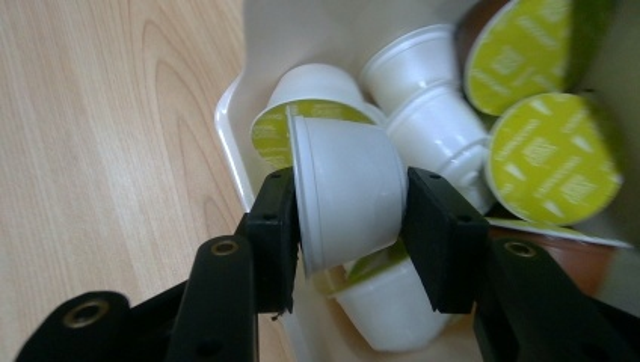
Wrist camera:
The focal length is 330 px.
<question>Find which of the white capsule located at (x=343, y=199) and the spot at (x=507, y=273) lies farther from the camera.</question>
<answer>The white capsule located at (x=343, y=199)</answer>
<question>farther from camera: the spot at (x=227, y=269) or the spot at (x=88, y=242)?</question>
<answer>The spot at (x=88, y=242)</answer>
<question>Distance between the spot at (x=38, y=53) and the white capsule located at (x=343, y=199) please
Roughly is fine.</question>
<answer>Approx. 8 in</answer>
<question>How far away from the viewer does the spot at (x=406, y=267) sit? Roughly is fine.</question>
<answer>Approx. 4 in</answer>
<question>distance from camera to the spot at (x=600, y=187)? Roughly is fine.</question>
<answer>Approx. 5 in</answer>
